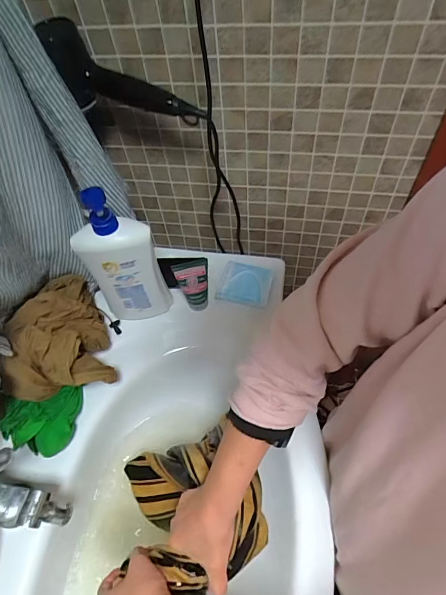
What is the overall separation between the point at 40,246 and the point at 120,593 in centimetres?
47.0

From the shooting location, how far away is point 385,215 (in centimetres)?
79.3

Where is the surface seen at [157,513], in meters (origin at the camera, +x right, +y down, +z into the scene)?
(-0.104, 0.344, 0.596)

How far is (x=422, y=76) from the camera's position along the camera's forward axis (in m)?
0.570

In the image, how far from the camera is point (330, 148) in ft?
2.271

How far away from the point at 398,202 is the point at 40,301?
27.37 inches

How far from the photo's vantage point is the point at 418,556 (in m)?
0.289

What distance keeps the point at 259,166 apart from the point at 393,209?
0.963 feet

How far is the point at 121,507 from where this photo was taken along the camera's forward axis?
2.120 feet

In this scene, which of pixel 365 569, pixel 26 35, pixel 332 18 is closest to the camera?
pixel 365 569

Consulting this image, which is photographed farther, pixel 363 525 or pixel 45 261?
pixel 45 261

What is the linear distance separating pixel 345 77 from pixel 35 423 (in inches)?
27.68

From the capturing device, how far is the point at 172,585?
0.418 metres

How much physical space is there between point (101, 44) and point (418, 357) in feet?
2.188

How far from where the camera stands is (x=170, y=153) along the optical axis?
75.7 cm

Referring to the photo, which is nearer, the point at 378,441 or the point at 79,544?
the point at 378,441

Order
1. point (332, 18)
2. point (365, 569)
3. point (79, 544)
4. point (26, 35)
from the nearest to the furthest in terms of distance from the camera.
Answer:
point (365, 569)
point (26, 35)
point (332, 18)
point (79, 544)

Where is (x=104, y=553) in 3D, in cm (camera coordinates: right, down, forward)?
(-19.2, 41.5, 60.8)

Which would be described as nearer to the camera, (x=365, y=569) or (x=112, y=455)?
(x=365, y=569)

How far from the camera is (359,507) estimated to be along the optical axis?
0.393 meters

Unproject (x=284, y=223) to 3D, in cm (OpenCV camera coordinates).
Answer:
(14.2, -17.0, 86.4)

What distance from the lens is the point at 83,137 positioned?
51.2cm

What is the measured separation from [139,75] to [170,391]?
1.859 feet
